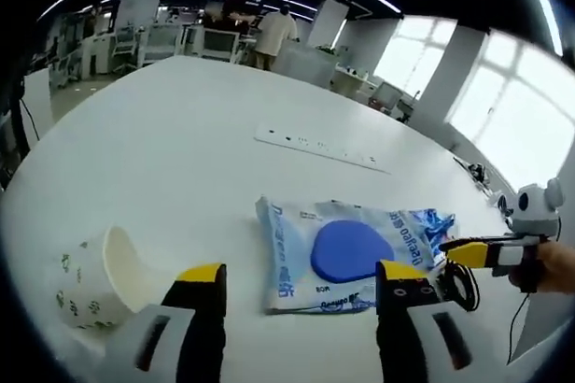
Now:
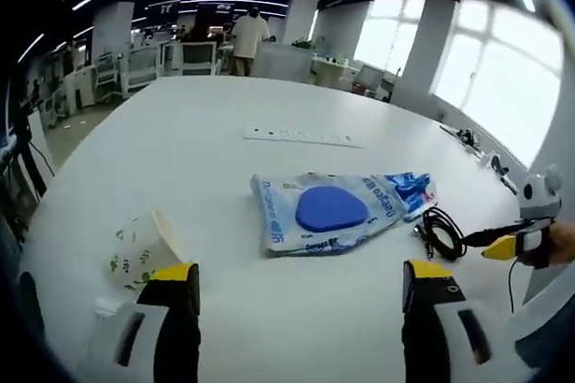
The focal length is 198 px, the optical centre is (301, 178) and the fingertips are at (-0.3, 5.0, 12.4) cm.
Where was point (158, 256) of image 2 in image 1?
[110, 310]
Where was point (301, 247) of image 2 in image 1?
[315, 304]
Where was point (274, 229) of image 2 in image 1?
[283, 278]
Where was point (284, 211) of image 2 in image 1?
[296, 252]
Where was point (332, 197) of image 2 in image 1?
[357, 236]
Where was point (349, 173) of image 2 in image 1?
[375, 205]
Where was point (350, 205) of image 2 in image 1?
[376, 247]
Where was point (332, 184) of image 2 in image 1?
[357, 218]
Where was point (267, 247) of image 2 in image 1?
[272, 304]
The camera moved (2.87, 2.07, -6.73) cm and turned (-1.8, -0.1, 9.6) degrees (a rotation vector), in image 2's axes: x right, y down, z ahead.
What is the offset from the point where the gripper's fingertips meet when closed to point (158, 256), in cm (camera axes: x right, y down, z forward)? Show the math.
In image 1: (110, 310)
Lens distortion: too large to triangulate
Depth: about 11.7 cm
Right of the camera: about -11.4 cm
Down from the camera: about 6.2 cm
Offset = (right, down, depth) - fingertips = (-11.4, 6.2, 11.7) - (-0.3, 5.0, 12.4) = (-11.1, 1.2, -0.7) cm
If I closed now, would that point be between the fingertips? no
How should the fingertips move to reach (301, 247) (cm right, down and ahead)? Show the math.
In image 1: (315, 304)
Lens distortion: too large to triangulate
Depth: about 21.0 cm
Right of the camera: about 0.0 cm
Down from the camera: about 7.6 cm
Offset = (right, down, depth) - fingertips = (0.0, 7.6, 21.0) - (-0.3, 5.0, 12.4) = (0.3, 2.6, 8.6) cm
If I closed now, would that point be between the fingertips? no
